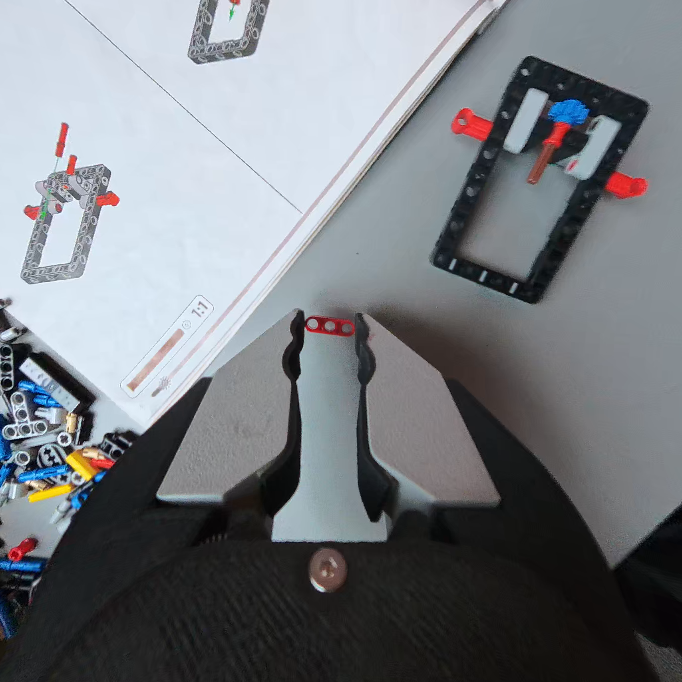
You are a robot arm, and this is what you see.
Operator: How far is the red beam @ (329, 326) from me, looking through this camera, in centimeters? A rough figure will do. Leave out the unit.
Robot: 16
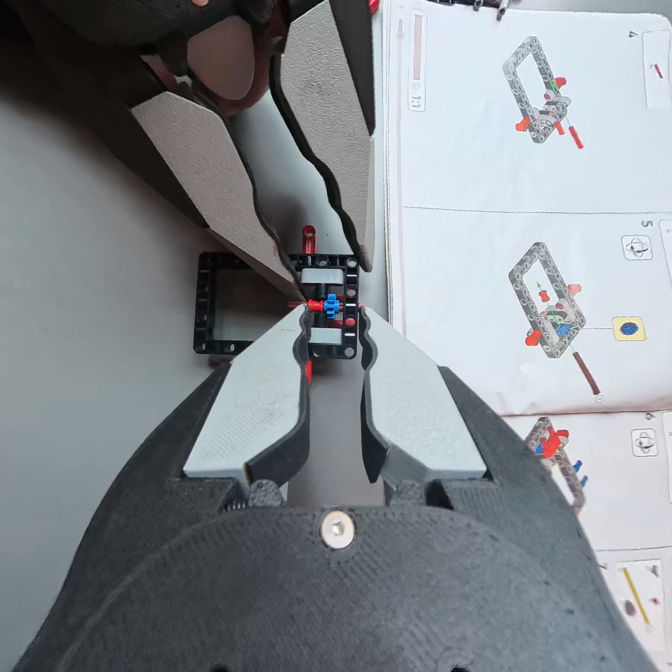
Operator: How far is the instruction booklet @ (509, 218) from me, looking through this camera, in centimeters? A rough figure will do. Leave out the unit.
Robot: 18
